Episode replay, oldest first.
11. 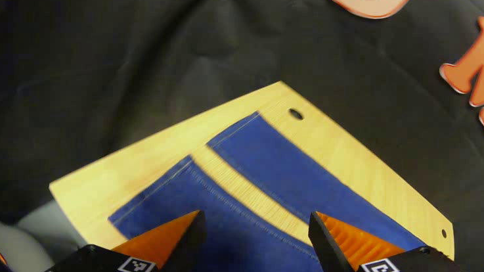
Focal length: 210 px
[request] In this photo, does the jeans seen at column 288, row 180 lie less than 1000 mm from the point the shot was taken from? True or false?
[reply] true
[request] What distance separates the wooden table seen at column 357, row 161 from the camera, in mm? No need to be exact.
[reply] It's about 633 mm away.
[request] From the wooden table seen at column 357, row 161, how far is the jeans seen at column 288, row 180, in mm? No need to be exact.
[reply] Best guess: 356 mm.
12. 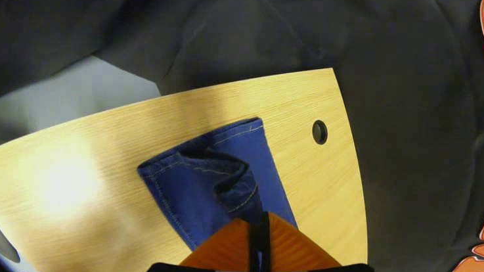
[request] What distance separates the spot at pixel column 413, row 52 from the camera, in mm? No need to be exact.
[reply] Looks like 291 mm.
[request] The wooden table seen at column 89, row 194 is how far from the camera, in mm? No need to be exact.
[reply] The camera is 203 mm from the wooden table seen at column 89, row 194.
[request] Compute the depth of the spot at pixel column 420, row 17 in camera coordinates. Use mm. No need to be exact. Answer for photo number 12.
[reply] The depth is 233 mm.
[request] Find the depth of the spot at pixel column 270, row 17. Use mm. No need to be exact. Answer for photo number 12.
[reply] Looks like 534 mm.
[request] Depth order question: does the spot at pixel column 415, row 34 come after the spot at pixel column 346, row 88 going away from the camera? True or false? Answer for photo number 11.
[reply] false
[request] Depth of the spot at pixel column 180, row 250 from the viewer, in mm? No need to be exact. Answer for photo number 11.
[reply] 95 mm, roughly.
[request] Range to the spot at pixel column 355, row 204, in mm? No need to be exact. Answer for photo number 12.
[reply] The spot at pixel column 355, row 204 sits about 567 mm away.
